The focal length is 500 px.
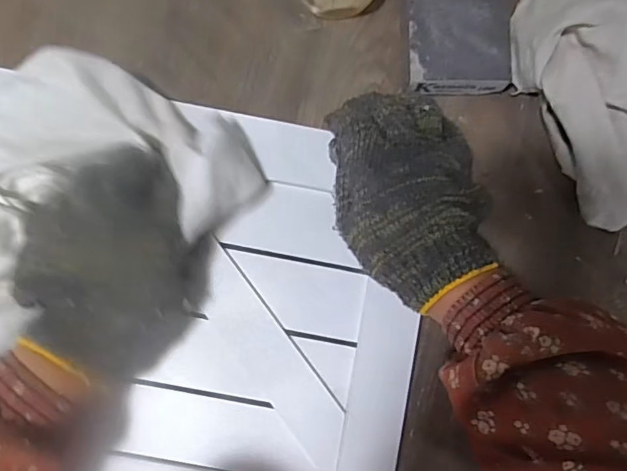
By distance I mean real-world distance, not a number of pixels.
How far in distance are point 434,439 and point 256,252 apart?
0.578 feet

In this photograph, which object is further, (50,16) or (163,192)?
(50,16)

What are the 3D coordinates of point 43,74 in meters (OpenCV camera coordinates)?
(-0.164, -0.096, 0.312)

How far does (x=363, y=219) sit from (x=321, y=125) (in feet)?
0.31

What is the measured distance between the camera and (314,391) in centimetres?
31.9

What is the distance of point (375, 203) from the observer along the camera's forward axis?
288 mm

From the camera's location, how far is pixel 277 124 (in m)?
0.34

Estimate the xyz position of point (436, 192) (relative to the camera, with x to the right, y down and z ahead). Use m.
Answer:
(0.069, -0.023, 0.286)

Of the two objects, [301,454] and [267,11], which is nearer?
[301,454]

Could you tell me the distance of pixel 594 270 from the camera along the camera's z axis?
355 millimetres

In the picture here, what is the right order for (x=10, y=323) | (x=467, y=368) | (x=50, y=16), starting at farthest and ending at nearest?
1. (x=50, y=16)
2. (x=10, y=323)
3. (x=467, y=368)

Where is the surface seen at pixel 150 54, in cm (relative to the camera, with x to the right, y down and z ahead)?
(-11.3, -12.4, 36.0)

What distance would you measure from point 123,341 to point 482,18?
0.31 meters

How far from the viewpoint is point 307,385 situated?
32.0 cm

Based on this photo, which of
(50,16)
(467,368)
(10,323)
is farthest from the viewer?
(50,16)

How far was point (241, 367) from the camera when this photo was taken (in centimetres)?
32.1

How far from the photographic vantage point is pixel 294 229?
340mm

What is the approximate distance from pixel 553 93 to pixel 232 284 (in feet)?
0.79

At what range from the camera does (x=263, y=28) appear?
36.7 cm

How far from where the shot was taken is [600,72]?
323mm

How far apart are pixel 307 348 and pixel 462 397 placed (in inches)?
4.15

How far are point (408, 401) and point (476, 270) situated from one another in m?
0.10
